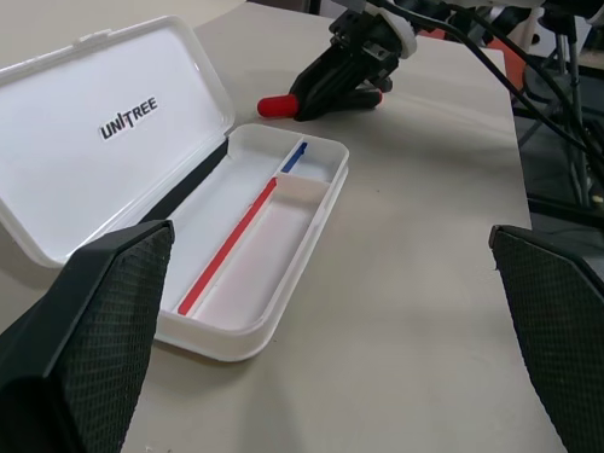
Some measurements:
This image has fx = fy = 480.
Query: Compute the depth of the point at [98, 439] in camera coordinates.
(1) 5.1 inches (2) 2.6 inches (3) 9.7 inches
Result: (2) 2.6 inches
Query: how far away is the point at [504, 175] from the camera in this shot
(1) 8.8 inches (2) 14.0 inches
Result: (2) 14.0 inches
Query: So is the point at [83, 233] further from the camera than 20 inches, would you say?
(1) No (2) Yes
Result: (1) No
Query: Please determine how far apart the point at [83, 233] and the point at [202, 324] are.
(1) 3.1 inches (2) 7.3 inches (3) 4.7 inches
Result: (1) 3.1 inches
Query: Identify the one closer to the camera: the point at [470, 207] or the point at [53, 112].
(1) the point at [470, 207] (2) the point at [53, 112]
Result: (2) the point at [53, 112]
